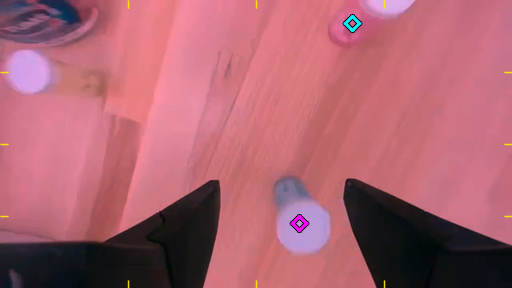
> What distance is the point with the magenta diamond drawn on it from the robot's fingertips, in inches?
1.0 in
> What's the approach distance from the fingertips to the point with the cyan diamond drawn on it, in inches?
3.5 in
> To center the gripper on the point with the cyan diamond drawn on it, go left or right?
Right
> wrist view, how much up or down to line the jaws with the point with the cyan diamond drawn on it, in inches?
Up: 2.9 in
